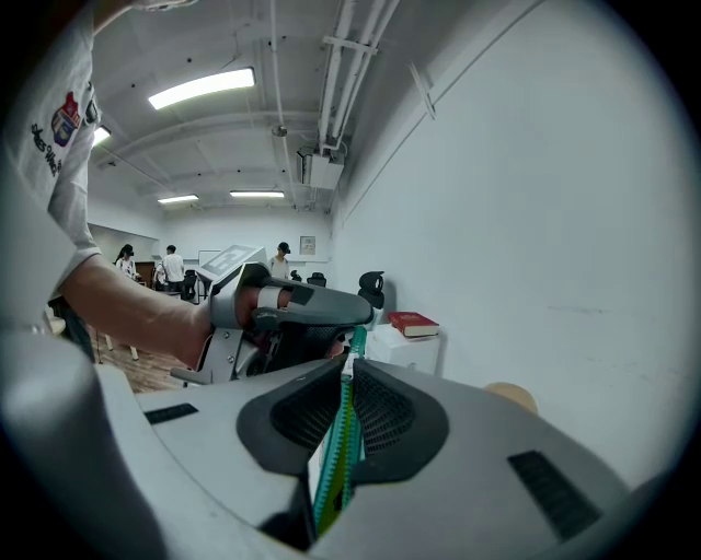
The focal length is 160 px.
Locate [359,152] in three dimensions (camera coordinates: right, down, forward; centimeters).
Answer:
(17.6, -200.6, 226.8)

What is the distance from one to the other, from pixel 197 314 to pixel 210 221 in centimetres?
629.2

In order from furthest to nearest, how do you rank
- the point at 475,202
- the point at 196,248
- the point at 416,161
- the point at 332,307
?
the point at 196,248 > the point at 416,161 > the point at 475,202 > the point at 332,307

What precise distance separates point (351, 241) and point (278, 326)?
8.538 feet

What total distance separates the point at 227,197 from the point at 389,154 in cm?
512.7

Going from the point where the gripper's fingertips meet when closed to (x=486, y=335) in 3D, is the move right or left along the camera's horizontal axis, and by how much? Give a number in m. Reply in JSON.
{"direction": "right", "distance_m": 0.531}

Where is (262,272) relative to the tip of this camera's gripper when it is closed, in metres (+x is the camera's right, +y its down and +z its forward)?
(-0.075, -0.058, 0.041)

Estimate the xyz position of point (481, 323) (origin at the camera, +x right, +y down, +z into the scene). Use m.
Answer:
(0.518, 0.176, 0.535)

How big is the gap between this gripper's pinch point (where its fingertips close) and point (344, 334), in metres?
0.053

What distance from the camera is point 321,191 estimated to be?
4.036m

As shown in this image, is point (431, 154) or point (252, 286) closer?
point (252, 286)

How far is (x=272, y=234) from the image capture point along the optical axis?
479.7 centimetres

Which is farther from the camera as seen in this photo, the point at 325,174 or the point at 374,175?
the point at 325,174

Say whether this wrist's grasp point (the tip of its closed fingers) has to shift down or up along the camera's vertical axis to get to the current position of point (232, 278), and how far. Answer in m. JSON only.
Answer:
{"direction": "up", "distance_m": 0.053}

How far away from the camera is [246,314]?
133 mm

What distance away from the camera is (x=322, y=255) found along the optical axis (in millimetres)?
5208

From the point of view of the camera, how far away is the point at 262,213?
15.321 feet

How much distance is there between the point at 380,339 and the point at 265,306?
720 millimetres

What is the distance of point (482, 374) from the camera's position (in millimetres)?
489

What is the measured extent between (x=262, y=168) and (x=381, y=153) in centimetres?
317.7

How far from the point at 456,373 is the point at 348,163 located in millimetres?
3441

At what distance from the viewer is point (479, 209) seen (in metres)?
0.540

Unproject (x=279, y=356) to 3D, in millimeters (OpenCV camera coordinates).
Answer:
(-69, 78, 149)

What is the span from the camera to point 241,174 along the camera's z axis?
3.245m

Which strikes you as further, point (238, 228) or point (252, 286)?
point (238, 228)

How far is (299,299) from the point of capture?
0.137 meters

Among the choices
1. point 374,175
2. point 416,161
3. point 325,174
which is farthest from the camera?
point 325,174
